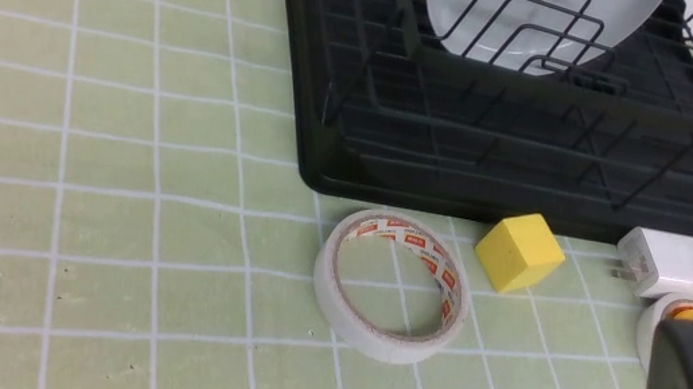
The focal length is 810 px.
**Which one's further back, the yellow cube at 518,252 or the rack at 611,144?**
rack

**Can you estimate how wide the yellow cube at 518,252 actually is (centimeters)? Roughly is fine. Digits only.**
5

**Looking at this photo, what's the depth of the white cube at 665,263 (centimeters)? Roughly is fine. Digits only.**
58

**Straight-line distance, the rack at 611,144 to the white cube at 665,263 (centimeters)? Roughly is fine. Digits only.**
11

